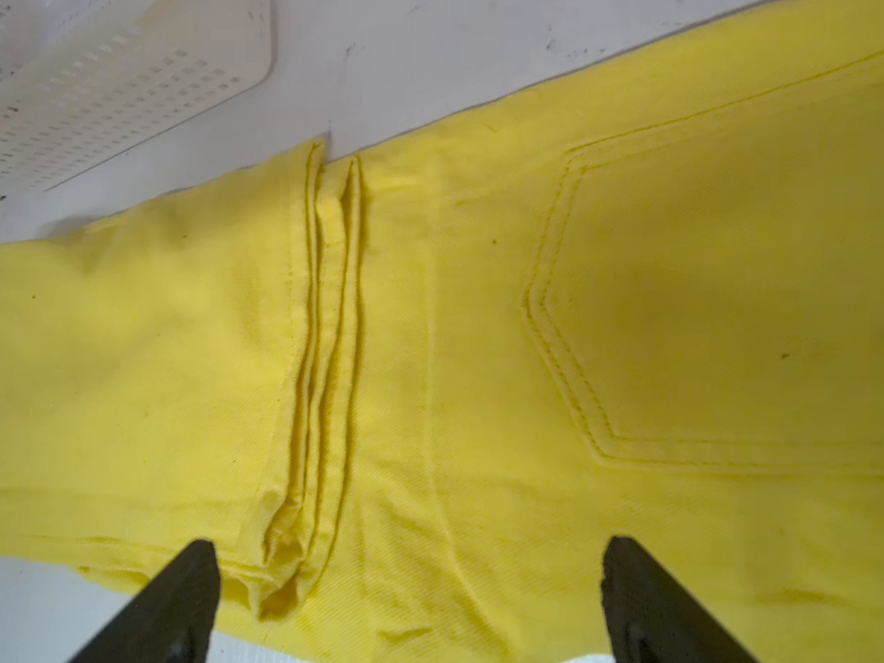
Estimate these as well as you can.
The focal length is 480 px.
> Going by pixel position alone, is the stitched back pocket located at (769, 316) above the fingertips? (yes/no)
yes
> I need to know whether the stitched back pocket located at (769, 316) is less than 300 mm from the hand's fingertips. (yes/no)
yes
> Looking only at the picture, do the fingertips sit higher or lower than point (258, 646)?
higher
